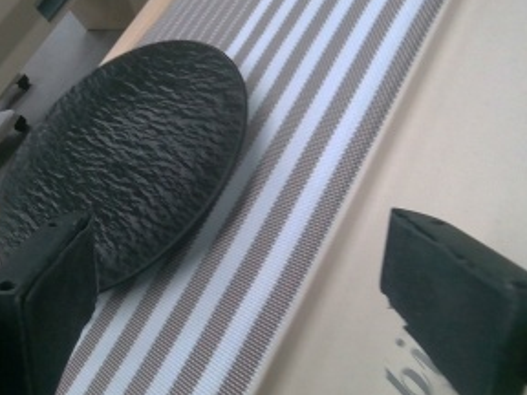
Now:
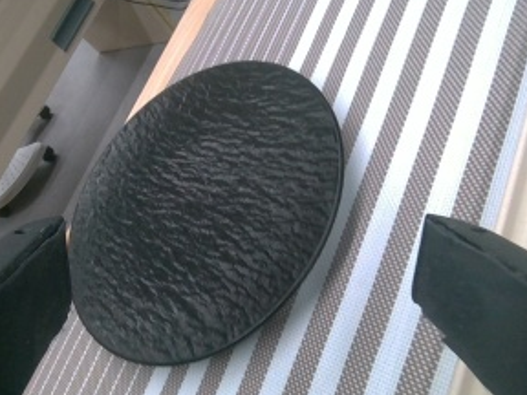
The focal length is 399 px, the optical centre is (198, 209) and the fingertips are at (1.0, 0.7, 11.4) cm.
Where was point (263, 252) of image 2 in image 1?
[166, 208]
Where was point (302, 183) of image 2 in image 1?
[210, 151]
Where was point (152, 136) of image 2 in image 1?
[95, 100]
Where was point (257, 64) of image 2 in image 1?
[194, 44]
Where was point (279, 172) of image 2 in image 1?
[194, 141]
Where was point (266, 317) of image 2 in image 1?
[154, 259]
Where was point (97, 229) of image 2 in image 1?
[30, 179]
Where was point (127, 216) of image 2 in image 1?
[59, 171]
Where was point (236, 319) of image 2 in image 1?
[130, 262]
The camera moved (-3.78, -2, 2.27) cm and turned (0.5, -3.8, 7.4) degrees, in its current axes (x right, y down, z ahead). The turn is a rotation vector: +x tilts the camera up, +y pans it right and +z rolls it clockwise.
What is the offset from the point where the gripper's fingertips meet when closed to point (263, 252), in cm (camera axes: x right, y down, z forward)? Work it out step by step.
In image 1: (166, 208)
Lens distortion: small
With the camera's turn undone = (166, 208) rotated by (-0.5, 3.8, -7.4) degrees = (193, 214)
Shift in x = 193 - 263 = -70 px
Pixels from centre = 193 - 198 = -5 px
Depth = (focal length · move right - pixels from centre · move ahead) / shift = (399 · (-3.78) - (-5) · 2.27) / (-70) = (-1508.22 - (-11.35)) / (-70) = -1496.87 / (-70) = 21.4 cm
Right of the camera = (x - centre x) · depth / focal length = (263 - 198) · 21.4 / 399 = 3.5 cm
Down from the camera = (y - centre y) · depth / focal length = (252 - 209) · 21.4 / 399 = 2.3 cm
Offset = (right, down, depth) - fingertips = (3.5, 2.3, 21.4) - (1.0, 0.7, 11.4) = (2.5, 1.6, 10.0) cm
Is that point where the fingertips would close? no
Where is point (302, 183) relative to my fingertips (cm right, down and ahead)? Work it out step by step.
In image 1: (210, 151)
Lens distortion: small
With the camera's turn undone = (210, 151) rotated by (-0.5, 3.8, -7.4) degrees = (229, 152)
Shift in x = 229 - 302 = -73 px
Pixels from centre = 229 - 198 = 31 px
Depth = (focal length · move right - pixels from centre · move ahead) / shift = (399 · (-3.78) - 31 · 2.27) / (-73) = (-1508.22 - 70.37) / (-73) = -1578.59 / (-73) = 21.6 cm
Right of the camera = (x - centre x) · depth / focal length = (302 - 198) · 21.6 / 399 = 5.6 cm
Down from the camera = (y - centre y) · depth / focal length = (183 - 209) · 21.6 / 399 = -1.4 cm
Offset = (right, down, depth) - fingertips = (5.6, -1.4, 21.6) - (1.0, 0.7, 11.4) = (4.6, -2.1, 10.2) cm
Is that point where the fingertips would close? no
